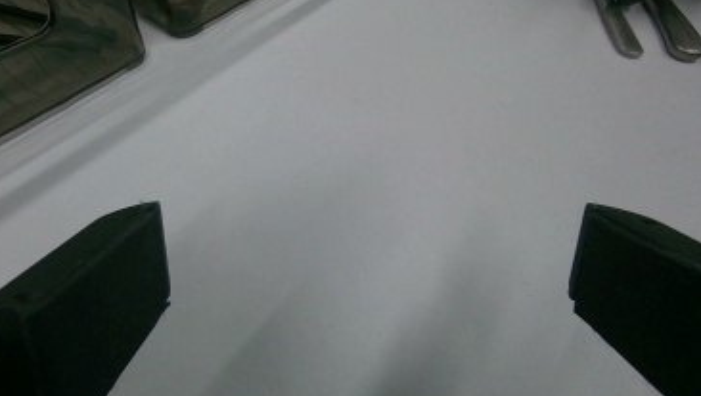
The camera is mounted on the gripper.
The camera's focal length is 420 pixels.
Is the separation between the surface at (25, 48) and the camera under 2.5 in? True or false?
False
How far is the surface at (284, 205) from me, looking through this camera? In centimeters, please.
It's roughly 15.2 cm from the lens.
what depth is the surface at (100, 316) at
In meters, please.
About 0.064 m.
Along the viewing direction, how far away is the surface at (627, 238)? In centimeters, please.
Estimated at 7.6 cm.
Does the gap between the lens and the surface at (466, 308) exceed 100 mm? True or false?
True
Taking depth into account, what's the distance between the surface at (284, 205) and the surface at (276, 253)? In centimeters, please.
Looks like 2.0 cm.
